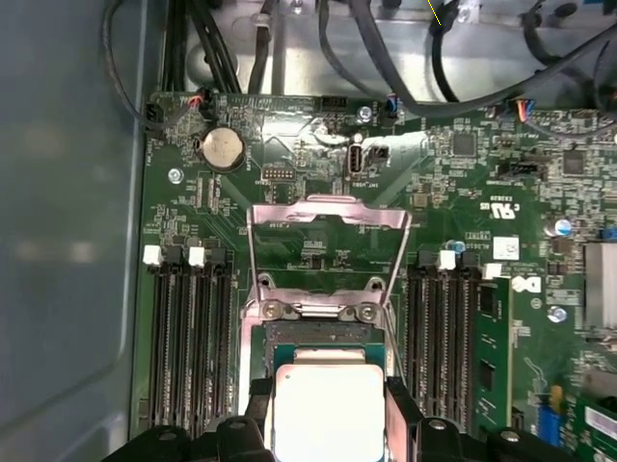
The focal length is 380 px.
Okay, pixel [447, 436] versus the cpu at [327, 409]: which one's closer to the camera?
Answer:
Pretty sure it's pixel [447, 436].
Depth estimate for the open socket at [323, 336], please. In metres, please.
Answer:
Roughly 0.157 meters from the viewpoint.
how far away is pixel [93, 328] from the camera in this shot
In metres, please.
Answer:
Roughly 0.154 meters from the viewpoint.
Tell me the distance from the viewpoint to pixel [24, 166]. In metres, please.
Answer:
Close to 0.114 meters.
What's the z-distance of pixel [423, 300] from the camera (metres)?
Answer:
I'd say 0.188 meters.
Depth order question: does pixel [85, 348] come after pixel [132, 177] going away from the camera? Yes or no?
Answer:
no
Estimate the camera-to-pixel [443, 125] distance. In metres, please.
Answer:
The depth is 0.197 meters.
